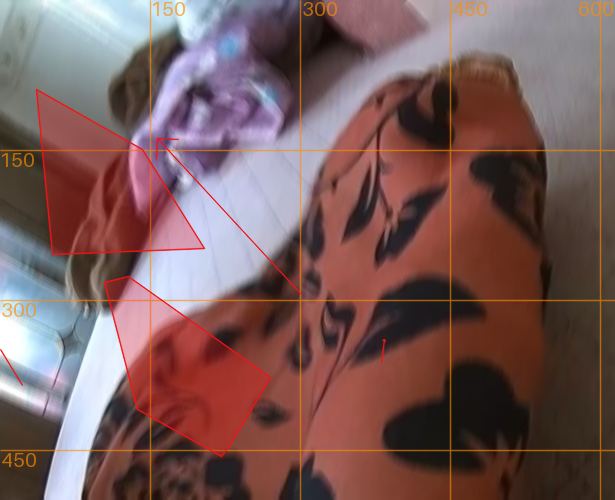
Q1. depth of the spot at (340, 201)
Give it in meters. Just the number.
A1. 0.147

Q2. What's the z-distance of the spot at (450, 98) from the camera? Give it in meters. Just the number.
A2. 0.121

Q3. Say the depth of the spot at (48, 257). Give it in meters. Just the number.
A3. 0.970

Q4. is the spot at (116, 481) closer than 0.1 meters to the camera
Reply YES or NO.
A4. NO.

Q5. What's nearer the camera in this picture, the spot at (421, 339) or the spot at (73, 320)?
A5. spot at (421, 339)

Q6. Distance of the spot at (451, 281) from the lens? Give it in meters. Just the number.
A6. 0.089

